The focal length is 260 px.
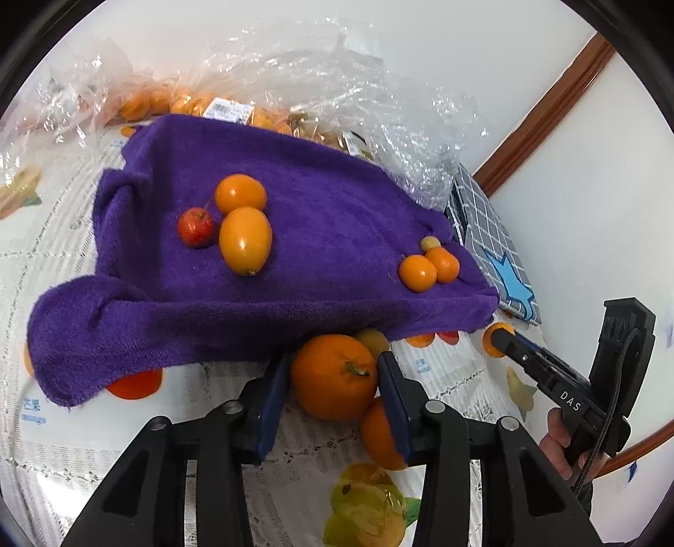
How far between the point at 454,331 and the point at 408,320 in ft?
0.33

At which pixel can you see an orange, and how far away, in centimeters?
(332, 376), 10.4 centimeters

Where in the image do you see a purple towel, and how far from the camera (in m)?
[298,264], 0.175 m

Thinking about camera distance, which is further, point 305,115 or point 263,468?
point 305,115

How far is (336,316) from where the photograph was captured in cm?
12.3

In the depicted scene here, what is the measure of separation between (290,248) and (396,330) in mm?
92

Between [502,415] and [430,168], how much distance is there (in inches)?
13.03

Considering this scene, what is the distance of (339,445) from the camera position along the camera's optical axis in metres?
0.12

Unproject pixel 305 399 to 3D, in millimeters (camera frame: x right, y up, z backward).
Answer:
(-13, -48, -107)

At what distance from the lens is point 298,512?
0.09m

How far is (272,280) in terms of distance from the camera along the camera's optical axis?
0.16 metres

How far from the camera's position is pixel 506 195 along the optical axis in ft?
1.85

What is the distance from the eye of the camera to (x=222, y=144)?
19.9cm

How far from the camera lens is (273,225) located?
7.31 inches

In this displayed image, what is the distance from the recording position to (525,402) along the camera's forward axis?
0.23 metres

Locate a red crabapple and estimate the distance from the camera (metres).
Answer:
(195, 226), 0.129 metres

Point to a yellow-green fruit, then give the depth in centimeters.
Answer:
[373, 341], 14.0 centimeters

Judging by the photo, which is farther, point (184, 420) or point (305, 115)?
point (305, 115)

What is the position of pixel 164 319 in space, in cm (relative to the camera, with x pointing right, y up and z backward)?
(-6.2, -1.0, -7.9)

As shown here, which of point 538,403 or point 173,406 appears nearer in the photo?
point 173,406

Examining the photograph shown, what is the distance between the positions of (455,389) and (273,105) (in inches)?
15.04
